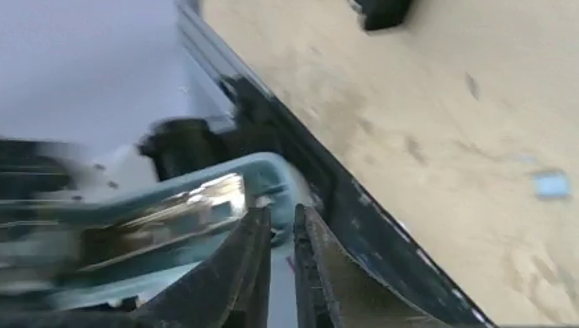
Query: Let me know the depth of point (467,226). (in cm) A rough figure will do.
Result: About 38 cm
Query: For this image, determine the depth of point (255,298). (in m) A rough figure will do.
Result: About 0.09 m
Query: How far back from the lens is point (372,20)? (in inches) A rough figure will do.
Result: About 14 in
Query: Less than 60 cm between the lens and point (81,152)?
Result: No
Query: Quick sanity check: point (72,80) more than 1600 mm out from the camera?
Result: No
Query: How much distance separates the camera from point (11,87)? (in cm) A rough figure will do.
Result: About 72 cm
